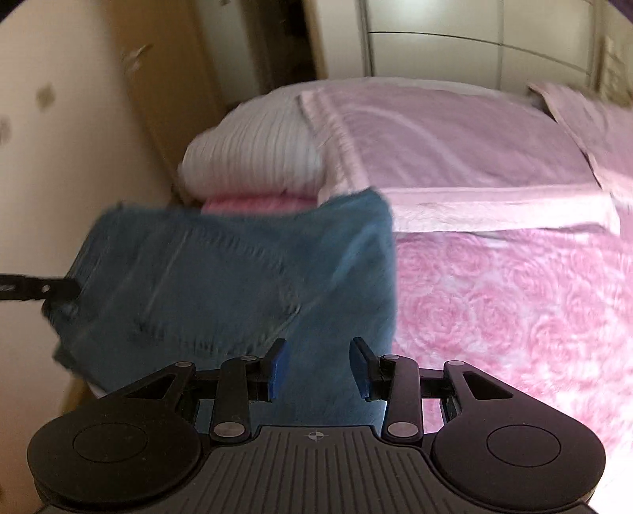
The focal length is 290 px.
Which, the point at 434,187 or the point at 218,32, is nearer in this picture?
the point at 434,187

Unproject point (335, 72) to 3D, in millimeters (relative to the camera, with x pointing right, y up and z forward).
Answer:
(131, 1338, 1588)

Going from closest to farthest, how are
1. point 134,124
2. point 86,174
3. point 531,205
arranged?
point 531,205, point 86,174, point 134,124

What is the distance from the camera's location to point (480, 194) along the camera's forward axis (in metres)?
0.451

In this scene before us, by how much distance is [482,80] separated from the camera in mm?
1414

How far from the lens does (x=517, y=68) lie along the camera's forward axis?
1.244m

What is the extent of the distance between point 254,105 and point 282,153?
13.55 inches

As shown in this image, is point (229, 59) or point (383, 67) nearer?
point (383, 67)

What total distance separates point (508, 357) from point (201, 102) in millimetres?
2018

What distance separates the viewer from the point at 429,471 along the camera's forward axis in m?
0.044

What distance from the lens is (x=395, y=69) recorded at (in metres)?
1.509

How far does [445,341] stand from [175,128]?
171.2 centimetres

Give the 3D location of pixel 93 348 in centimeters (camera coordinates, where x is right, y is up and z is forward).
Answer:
(-18.9, -6.0, 19.6)

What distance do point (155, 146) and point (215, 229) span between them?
1.518 meters

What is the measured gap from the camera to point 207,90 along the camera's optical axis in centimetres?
159.7

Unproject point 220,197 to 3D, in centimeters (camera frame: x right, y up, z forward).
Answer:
(-23.1, 19.6, 68.1)

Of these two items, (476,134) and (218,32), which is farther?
(218,32)

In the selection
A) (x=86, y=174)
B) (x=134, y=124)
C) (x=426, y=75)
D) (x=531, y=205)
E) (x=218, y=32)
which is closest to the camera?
(x=531, y=205)

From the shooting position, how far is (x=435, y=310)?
0.421 metres

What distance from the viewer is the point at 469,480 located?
0.039m

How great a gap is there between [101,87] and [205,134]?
93.0 centimetres

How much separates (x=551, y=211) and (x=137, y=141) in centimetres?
171.7

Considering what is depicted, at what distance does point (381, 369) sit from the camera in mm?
97
